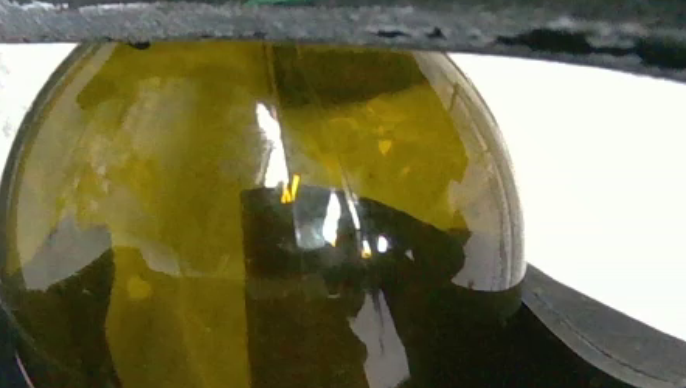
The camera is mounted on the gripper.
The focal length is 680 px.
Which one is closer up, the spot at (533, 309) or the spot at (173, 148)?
The spot at (173, 148) is in front.
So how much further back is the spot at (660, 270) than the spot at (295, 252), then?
The spot at (660, 270) is farther by 8.9 in.
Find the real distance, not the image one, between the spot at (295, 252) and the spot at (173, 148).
The distance is about 0.7 in.
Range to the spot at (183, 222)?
It's 2.7 in away.
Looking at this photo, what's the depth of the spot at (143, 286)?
The depth is 2.7 in.
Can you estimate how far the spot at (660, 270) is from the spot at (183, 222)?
Straight line: 10.7 in.
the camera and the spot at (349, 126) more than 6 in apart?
nope
